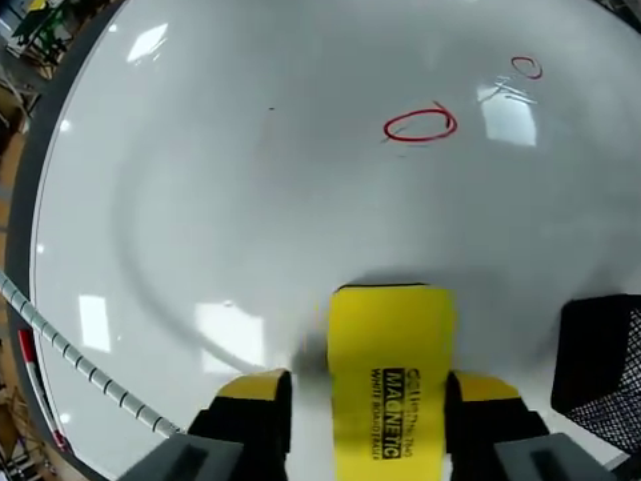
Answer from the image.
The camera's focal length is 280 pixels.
What is the depth value of the eraser @ (391,328) in cm?
10.3 cm from the camera.
between the point at (380,365) and the point at (153,89) which is further from camera
The point at (153,89).
Camera distance of the point at (219,65) in cm?
Depth: 15.8 cm.
The point at (195,101) is how far from the camera in cm?
Maybe 15.5 cm.
Could you estimate how far the point at (189,273) is from the camera in cm?
Close to 14.1 cm.
How far from the point at (556,301) is the point at (219,65) in cm?
25.9 cm
What's the depth of the point at (556,301) in this frame in cm?
About 11.3 cm from the camera.
Give the depth of the point at (501,253) relative to the camera. (Unit: cm)
Roughly 12.1 cm.
